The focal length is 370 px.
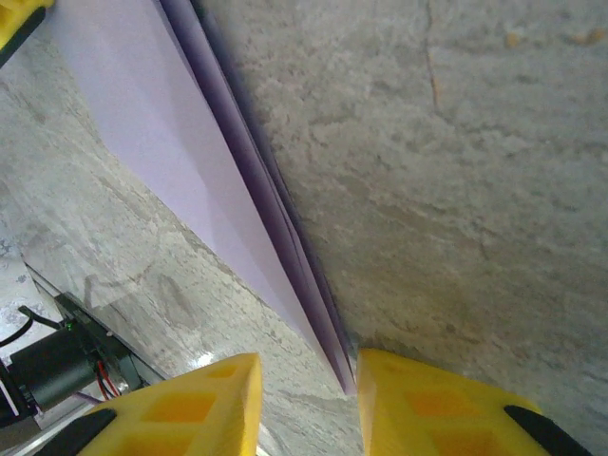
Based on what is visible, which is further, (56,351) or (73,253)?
(56,351)

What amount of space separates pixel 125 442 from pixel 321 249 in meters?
0.05

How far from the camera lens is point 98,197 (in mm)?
191

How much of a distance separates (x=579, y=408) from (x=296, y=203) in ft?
0.21

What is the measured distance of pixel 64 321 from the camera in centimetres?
42.2

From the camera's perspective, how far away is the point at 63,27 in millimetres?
137

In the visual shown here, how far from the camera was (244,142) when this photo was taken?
0.09 meters

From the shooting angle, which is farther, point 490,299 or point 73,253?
point 73,253

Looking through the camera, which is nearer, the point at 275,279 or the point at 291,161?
the point at 291,161

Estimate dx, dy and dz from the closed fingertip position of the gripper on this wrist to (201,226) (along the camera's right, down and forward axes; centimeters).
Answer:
(-3.6, -3.6, 3.1)

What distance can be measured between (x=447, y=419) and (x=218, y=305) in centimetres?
10.0

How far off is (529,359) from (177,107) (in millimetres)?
103

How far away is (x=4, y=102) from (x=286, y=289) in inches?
10.53

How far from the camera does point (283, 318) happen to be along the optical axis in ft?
0.36

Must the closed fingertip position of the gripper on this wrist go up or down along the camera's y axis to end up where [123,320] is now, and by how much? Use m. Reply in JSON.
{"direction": "down", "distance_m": 0.031}

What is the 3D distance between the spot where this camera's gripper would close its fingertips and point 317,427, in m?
0.05

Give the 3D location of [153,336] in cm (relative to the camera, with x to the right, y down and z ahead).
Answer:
(-9.4, 6.7, 22.7)

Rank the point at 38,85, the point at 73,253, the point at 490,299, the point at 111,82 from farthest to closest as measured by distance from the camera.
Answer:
the point at 73,253
the point at 38,85
the point at 111,82
the point at 490,299

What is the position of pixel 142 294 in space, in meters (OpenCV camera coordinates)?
(-0.091, 0.037, 0.206)

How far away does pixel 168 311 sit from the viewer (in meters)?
0.19

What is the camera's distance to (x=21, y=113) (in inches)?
9.04

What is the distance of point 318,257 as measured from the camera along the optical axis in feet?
0.30

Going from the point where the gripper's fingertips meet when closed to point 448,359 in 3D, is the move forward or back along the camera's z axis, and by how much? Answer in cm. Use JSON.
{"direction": "back", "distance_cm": 1.8}

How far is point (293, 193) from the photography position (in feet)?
0.29

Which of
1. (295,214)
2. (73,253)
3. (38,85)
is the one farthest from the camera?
(73,253)

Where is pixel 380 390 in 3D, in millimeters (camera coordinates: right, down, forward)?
(14, 31, 71)
